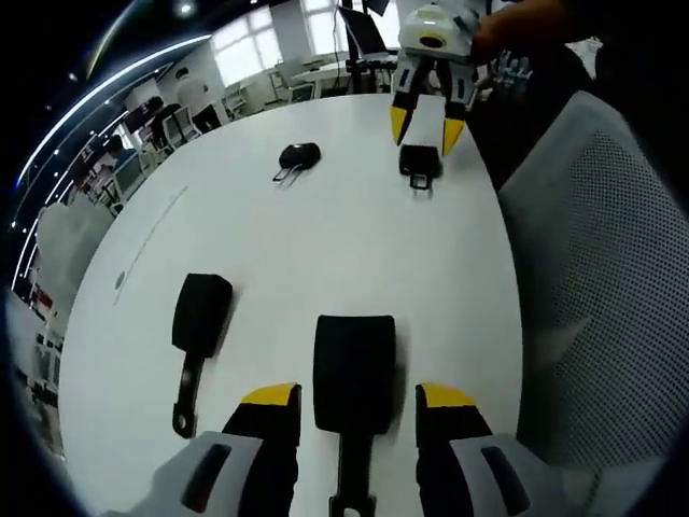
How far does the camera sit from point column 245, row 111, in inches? about 120.9 in
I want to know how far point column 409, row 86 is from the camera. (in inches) about 7.6 in
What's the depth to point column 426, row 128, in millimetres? about 320 mm
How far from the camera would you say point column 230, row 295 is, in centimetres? about 18.8 cm
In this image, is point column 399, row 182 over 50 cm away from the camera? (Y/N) N
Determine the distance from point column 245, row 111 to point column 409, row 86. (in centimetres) about 450.3 cm
